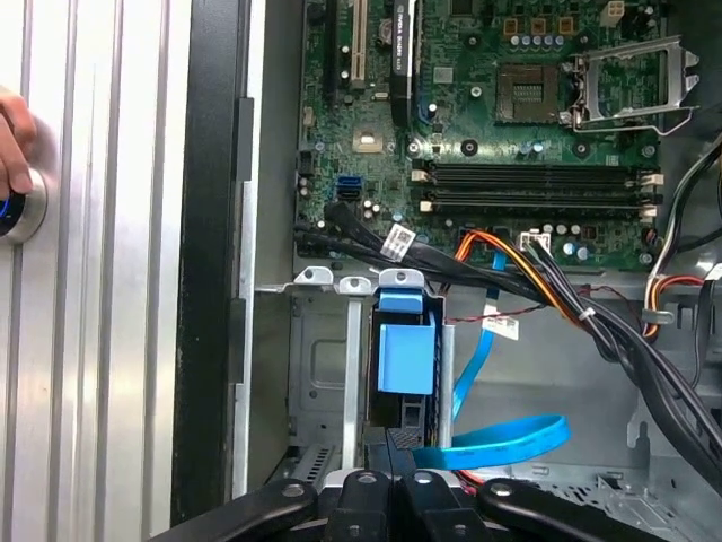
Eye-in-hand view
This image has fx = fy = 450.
Comparing how far the point at (429,355) and the point at (681,316) are from the camera, the farther is the point at (681,316).
Along the camera's viewing axis, the point at (245,216) is 6.7 inches out.
In camera coordinates, the point at (201,26) has a depth of 6.4 inches.
The image puts the point at (719,411) at a depth of 11.6 inches.
